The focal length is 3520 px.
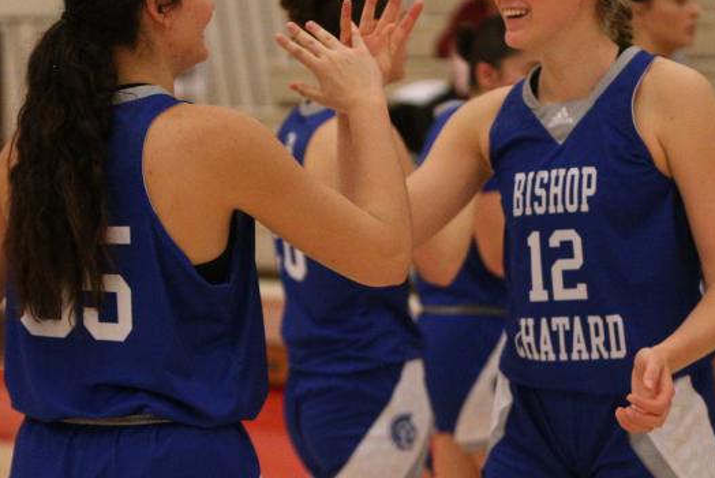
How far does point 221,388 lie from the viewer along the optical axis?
4.74 m

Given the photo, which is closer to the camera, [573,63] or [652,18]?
[573,63]

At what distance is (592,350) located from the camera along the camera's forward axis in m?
5.48

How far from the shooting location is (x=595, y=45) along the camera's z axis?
5.68m

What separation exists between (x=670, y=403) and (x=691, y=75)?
61 centimetres

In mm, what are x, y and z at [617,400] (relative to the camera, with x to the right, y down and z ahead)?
(405, 252, 5473)

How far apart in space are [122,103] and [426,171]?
4.21ft

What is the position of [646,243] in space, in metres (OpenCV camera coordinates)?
(0.45, 0.01, 5.45)

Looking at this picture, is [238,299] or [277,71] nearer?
[238,299]

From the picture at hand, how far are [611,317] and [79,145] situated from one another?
1.14 m

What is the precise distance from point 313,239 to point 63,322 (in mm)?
366

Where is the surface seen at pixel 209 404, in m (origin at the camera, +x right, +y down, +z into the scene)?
(-0.20, 0.22, 4.71)

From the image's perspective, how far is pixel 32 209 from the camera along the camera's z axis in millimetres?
4671

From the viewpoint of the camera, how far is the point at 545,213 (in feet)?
18.2

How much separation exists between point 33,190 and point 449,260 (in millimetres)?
2867

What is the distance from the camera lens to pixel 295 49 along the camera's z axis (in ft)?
16.6

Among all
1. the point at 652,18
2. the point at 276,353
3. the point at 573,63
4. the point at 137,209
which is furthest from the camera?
the point at 276,353

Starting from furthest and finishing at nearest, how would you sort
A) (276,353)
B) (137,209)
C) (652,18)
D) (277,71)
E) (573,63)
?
(277,71) → (276,353) → (652,18) → (573,63) → (137,209)

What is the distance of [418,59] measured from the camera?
70.0ft

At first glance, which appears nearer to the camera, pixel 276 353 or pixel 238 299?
pixel 238 299

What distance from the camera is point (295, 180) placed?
473 cm

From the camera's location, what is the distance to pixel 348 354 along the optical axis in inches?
289

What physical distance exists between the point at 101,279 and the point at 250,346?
277mm
